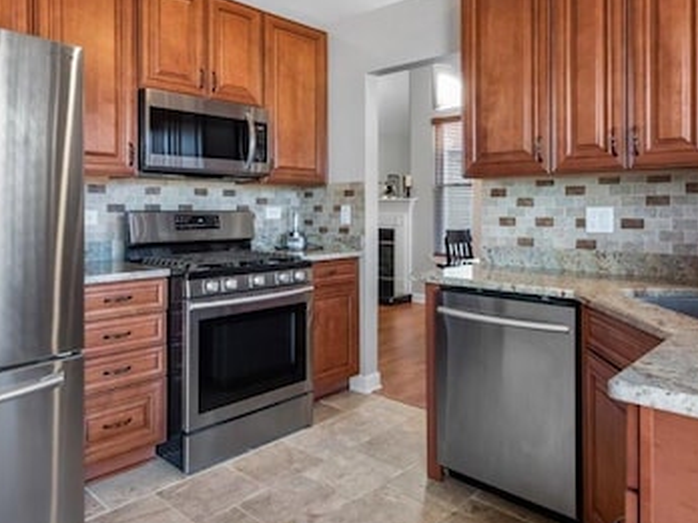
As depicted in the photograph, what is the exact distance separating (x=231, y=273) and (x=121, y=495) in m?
1.06

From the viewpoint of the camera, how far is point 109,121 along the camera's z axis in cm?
259

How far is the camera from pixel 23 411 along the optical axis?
6.17 feet

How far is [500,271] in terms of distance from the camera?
239 centimetres

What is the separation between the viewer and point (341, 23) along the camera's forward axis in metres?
3.48

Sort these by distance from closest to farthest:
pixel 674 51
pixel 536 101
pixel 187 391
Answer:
pixel 674 51
pixel 536 101
pixel 187 391

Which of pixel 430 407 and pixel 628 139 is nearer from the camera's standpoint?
pixel 628 139

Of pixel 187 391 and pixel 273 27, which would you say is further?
pixel 273 27

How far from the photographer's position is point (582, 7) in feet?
6.40

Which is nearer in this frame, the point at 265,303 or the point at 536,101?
the point at 536,101

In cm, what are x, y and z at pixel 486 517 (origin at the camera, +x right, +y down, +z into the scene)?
(56, 101, 214)

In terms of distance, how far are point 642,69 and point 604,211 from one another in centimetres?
67

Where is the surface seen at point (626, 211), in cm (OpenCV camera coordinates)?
(124, -23, 222)

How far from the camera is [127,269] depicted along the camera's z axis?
2.58 meters

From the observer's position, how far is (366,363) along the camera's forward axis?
11.9 feet

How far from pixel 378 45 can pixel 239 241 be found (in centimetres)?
160

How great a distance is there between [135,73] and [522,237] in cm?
218

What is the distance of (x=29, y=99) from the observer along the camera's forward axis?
5.88 feet

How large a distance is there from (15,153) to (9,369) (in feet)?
2.41

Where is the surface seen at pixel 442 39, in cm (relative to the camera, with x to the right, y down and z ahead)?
(56, -134, 293)

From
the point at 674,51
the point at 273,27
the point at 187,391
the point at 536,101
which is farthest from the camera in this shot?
the point at 273,27

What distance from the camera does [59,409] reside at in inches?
78.0

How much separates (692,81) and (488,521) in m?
1.84
